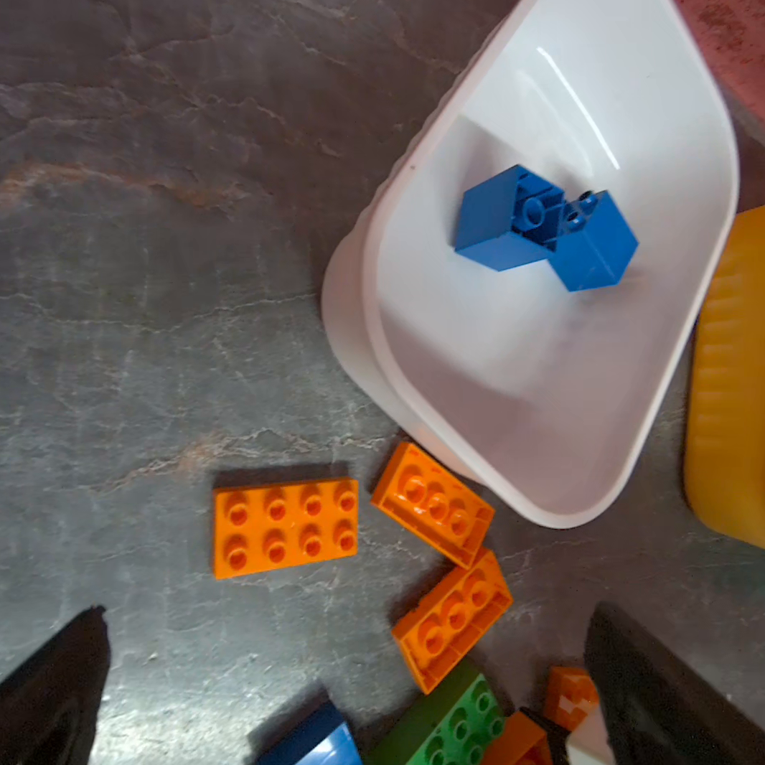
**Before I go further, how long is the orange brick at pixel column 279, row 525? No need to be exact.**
6 cm

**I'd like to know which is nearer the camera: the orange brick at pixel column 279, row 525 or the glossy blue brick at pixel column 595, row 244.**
The orange brick

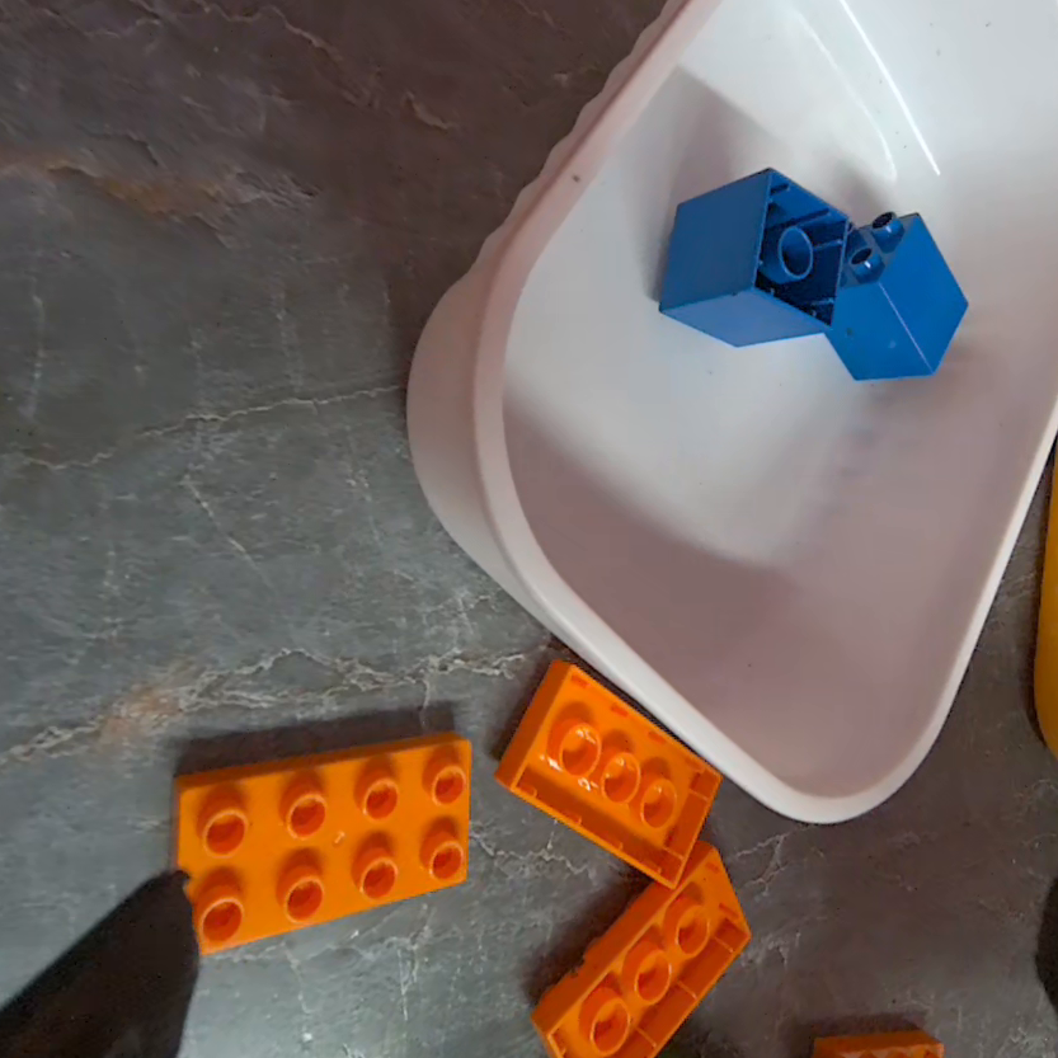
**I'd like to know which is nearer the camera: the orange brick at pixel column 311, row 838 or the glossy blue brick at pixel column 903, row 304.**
The orange brick

